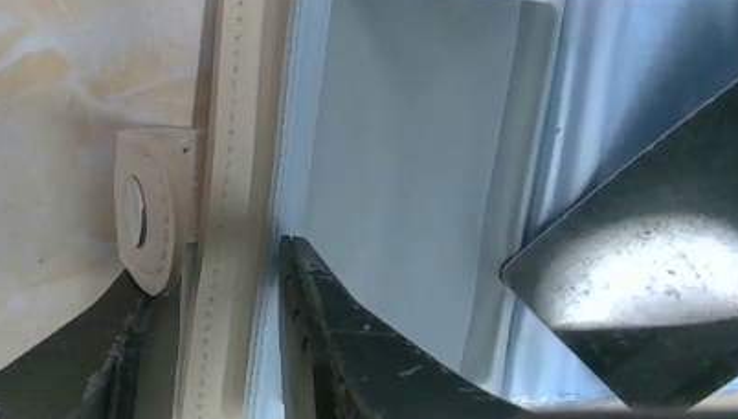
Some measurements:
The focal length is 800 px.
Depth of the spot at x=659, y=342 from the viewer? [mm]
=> The depth is 186 millimetres.
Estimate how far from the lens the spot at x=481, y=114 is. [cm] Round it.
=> Around 17 centimetres.
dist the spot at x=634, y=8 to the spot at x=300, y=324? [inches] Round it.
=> 4 inches
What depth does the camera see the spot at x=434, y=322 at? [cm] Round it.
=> I'd estimate 18 centimetres.
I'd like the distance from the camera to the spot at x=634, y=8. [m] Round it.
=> Somewhere near 0.17 metres.
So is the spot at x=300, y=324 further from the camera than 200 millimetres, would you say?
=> No.
